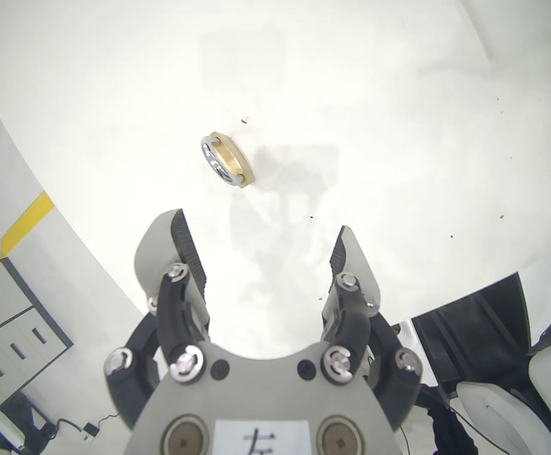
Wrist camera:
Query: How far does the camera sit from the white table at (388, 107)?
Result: 156mm
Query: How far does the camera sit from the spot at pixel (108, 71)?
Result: 164mm
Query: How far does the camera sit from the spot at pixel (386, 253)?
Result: 198mm
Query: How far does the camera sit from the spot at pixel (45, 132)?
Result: 186mm
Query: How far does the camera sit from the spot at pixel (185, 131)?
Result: 176mm
